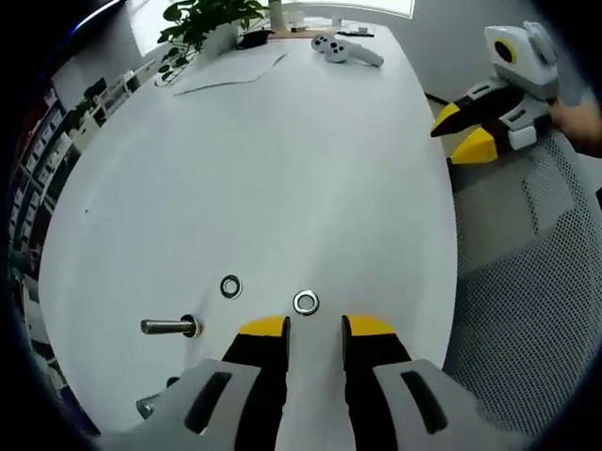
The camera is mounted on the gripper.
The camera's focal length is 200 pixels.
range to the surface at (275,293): 14.7 centimeters
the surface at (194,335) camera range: 12.5 centimeters
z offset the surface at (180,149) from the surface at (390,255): 6.6 centimeters
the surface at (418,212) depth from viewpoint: 17.0 centimeters
